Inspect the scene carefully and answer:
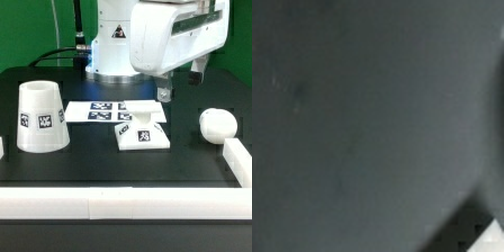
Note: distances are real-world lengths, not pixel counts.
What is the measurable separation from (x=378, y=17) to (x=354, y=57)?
0.018m

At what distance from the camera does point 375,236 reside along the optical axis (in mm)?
208

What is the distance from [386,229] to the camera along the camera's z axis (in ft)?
0.683

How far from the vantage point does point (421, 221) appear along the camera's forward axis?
0.210 m

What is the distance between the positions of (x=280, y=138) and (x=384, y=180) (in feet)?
0.212

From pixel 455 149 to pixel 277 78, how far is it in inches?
4.28

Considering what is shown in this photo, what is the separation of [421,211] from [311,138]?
2.90 inches

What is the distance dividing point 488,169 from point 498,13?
5.4cm

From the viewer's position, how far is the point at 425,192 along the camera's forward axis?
0.207 m

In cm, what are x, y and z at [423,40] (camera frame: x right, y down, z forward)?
(2.6, -2.8, 19.3)

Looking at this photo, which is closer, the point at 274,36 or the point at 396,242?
the point at 274,36

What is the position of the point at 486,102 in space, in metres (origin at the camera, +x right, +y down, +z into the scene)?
(0.065, -0.008, 0.202)

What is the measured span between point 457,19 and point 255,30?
115 mm

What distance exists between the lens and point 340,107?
0.635 ft

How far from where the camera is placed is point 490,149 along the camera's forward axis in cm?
20.7

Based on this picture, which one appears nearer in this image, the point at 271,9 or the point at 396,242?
the point at 271,9

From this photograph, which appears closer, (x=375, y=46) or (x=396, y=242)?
(x=375, y=46)

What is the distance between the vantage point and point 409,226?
21.0 centimetres

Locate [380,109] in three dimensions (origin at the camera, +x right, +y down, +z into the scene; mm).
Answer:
(1, -6, 196)

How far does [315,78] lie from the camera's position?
189 millimetres

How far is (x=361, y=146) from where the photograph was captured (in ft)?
0.651
